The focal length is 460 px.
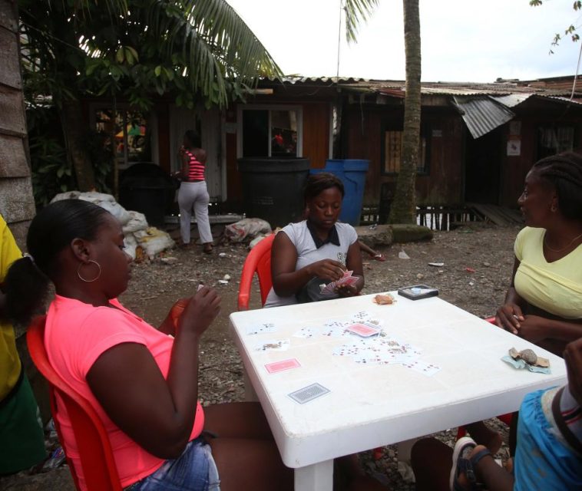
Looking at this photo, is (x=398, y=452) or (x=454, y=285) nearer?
(x=398, y=452)

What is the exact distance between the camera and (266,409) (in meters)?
1.37

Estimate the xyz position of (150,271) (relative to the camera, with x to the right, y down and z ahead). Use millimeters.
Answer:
(-1840, 336, 5988)

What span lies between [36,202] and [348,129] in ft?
20.5

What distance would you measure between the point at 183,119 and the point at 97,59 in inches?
124

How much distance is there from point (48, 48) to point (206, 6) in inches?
95.3

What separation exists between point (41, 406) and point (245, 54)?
5.14 m

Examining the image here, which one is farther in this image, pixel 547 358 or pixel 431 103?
pixel 431 103

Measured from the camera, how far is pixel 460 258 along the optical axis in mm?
6887

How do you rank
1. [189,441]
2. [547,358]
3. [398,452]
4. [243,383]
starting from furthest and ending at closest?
[243,383] → [398,452] → [547,358] → [189,441]

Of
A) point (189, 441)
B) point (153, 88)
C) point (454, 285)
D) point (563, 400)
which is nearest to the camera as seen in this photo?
point (563, 400)

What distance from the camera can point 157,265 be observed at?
6.23m

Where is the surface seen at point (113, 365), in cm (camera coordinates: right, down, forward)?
(-44, 30, 113)

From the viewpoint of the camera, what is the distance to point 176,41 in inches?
251

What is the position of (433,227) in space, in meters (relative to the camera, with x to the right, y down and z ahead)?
(3.48, -0.44, 11.22)

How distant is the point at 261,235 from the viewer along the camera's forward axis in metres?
7.39

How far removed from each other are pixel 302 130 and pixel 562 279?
795cm

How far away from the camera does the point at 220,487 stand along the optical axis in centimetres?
136

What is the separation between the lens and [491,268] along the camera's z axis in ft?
21.0

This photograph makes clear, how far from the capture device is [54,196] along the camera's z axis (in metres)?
7.32

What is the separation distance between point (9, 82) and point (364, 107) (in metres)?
8.40

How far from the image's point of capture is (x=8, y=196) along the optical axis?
7.98 ft

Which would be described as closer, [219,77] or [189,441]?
[189,441]
